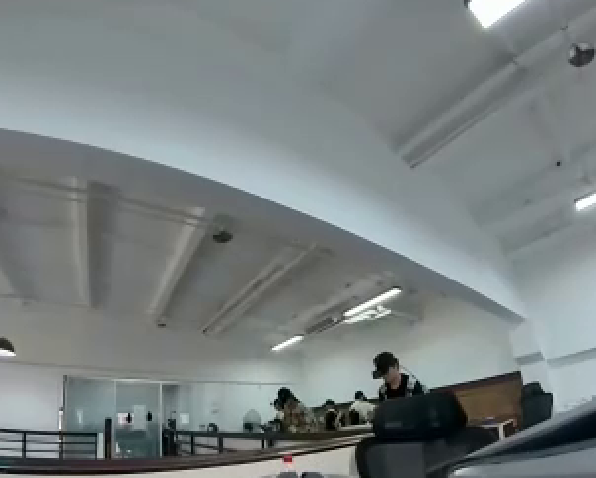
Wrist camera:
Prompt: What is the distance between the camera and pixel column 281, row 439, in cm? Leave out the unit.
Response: 217.7

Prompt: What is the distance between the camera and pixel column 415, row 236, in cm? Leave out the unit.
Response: 229.3

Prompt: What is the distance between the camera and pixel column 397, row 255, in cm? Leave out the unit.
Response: 199.1

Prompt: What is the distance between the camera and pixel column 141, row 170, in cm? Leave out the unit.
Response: 122.2

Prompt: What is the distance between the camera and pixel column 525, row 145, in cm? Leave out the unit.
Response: 276.8

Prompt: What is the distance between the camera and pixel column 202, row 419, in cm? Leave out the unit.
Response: 443.3

